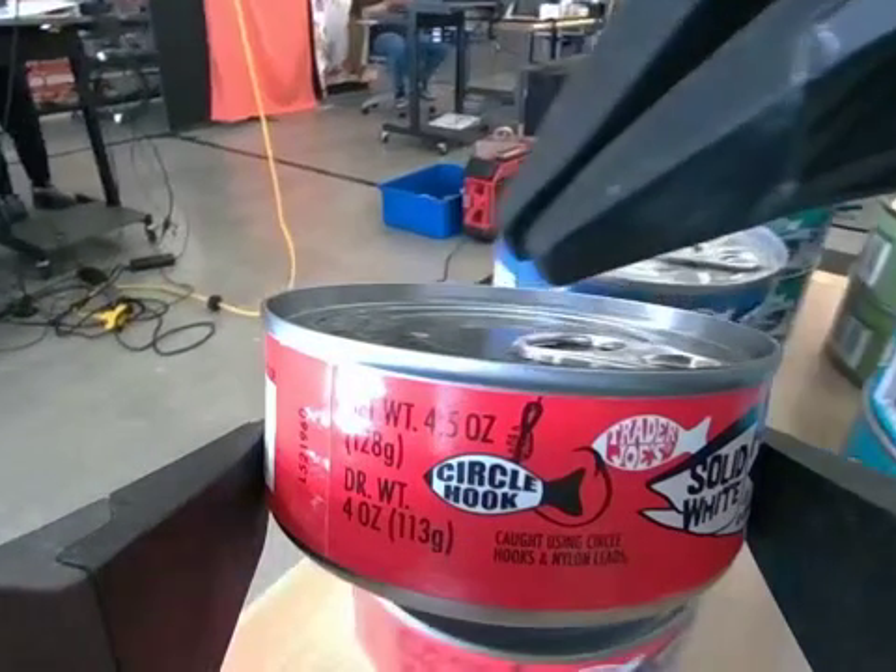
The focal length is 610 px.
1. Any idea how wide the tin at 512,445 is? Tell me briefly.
Just about 2.7 inches.
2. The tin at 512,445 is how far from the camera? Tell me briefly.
It's 2.8 inches away.
